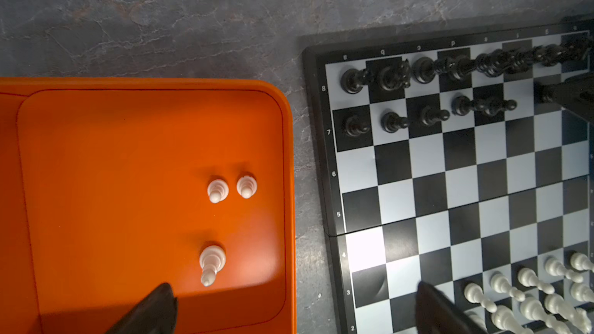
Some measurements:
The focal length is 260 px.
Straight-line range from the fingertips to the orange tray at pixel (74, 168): 186 mm.
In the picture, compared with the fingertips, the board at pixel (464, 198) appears higher.
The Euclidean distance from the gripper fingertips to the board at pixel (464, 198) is 201 mm.
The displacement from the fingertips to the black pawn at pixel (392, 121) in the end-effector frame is 76 mm right, 15 mm up and 122 mm forward.
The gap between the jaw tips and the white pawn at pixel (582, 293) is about 336 mm.
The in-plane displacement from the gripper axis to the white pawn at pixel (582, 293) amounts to 285 mm right and 147 mm down.
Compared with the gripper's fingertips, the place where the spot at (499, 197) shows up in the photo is higher.
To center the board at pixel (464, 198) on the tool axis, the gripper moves 151 mm right and 53 mm down.
